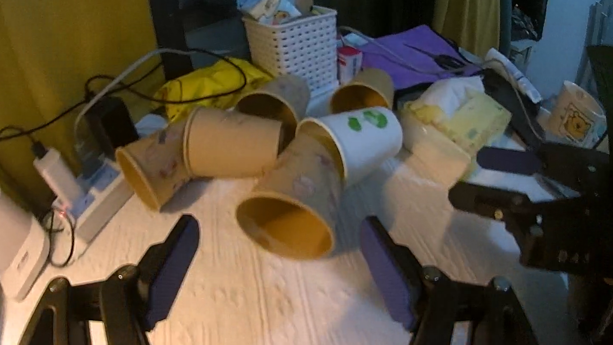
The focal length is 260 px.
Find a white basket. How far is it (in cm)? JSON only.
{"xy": [301, 48], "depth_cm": 30.6}
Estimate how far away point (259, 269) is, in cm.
18.8
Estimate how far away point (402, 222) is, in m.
0.20
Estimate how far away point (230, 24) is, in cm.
42.8
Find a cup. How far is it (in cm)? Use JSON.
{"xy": [289, 213], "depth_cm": 21.4}
